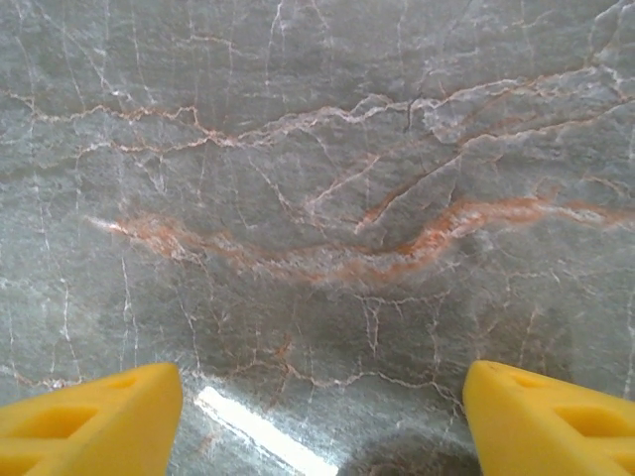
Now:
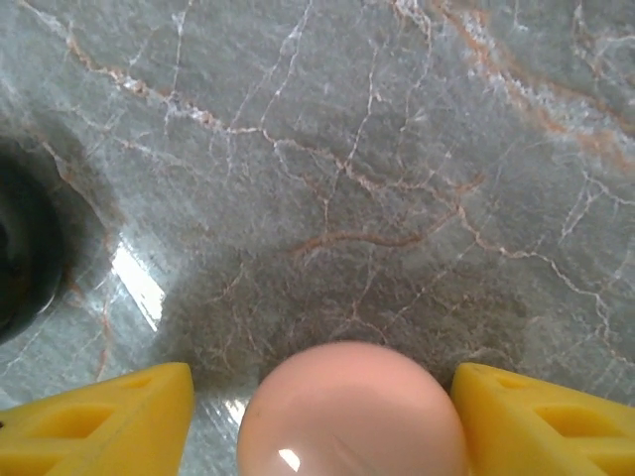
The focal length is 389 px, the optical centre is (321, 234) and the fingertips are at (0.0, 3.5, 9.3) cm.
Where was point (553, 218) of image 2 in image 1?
[356, 340]
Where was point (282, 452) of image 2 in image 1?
out of view
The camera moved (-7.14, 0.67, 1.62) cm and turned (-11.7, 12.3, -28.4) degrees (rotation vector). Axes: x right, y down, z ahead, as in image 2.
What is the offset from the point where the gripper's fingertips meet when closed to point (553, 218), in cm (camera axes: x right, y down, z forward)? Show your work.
In image 1: (356, 340)
Lens distortion: small
Corrected for the turn = (356, 340) rotated by (11.7, -12.3, 28.4) degrees = (241, 245)
Parallax in x = 241 - 553 = -312 px
Pixels from centre = 241 - 321 = -80 px
Depth = (focal length × move right - pixels from centre × move ahead) / parallax = (389 × (-7.14) - (-80) × 1.62) / (-312) = (-2777.46 - (-129.6)) / (-312) = -2647.86 / (-312) = 8.5 cm
Right of the camera = (x - centre x) × depth / focal length = (553 - 321) × 8.5 / 389 = 5.1 cm
Down from the camera = (y - centre y) × depth / focal length = (218 - 234) × 8.5 / 389 = -0.3 cm
From the fingertips = (right, down, depth) - fingertips = (5.1, -0.3, 8.5) - (0.0, 3.5, 9.3) = (5.1, -3.8, -0.8) cm
Between the fingers? no
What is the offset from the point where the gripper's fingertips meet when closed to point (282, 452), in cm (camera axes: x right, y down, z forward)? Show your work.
In image 1: out of view, so can't triangulate
Estimated depth ≈ 7.7 cm
Right of the camera = (x - centre x) × depth / focal length = (282 - 321) × 7.7 / 389 = -0.8 cm
Down from the camera = (y - centre y) × depth / focal length = (452 - 234) × 7.7 / 389 = 4.3 cm
From the fingertips = (right, down, depth) - fingertips = (-0.8, 4.3, 7.7) - (0.0, 3.5, 9.3) = (-0.8, 0.8, -1.6) cm
Between the fingers? yes
